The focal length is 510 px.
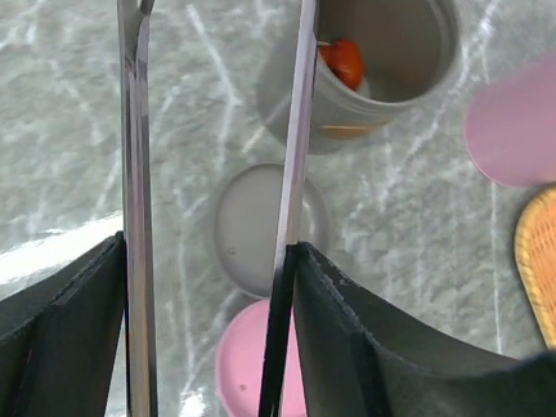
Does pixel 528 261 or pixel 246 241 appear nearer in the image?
pixel 246 241

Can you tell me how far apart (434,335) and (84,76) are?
40.6 centimetres

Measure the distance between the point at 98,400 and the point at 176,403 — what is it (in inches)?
12.68

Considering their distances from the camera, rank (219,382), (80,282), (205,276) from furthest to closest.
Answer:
(205,276) > (219,382) > (80,282)

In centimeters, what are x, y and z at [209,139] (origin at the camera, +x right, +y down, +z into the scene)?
(-6.1, -6.0, 43.7)

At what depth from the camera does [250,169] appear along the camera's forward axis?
0.407m

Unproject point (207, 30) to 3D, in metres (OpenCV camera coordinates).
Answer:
(-0.063, -0.161, 0.445)

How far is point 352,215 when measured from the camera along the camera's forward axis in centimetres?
46.0

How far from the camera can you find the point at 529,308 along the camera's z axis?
19.36 inches

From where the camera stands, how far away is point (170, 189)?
0.426 meters

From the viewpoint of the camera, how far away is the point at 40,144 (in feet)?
1.326

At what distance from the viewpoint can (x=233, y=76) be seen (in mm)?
446

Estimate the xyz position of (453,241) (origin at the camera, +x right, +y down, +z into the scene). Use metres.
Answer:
(0.160, 0.030, 0.481)

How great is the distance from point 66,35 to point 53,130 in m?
0.085

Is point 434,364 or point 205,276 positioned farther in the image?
point 205,276

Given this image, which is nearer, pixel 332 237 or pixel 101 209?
pixel 101 209

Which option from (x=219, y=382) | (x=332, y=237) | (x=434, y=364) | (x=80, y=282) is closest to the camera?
(x=434, y=364)

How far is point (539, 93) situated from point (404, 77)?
104 mm

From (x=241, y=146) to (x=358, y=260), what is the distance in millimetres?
145

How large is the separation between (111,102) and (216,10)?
0.128 m

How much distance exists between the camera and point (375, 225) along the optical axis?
1.524 ft

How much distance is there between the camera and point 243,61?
45.0cm

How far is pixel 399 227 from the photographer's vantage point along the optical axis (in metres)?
0.470
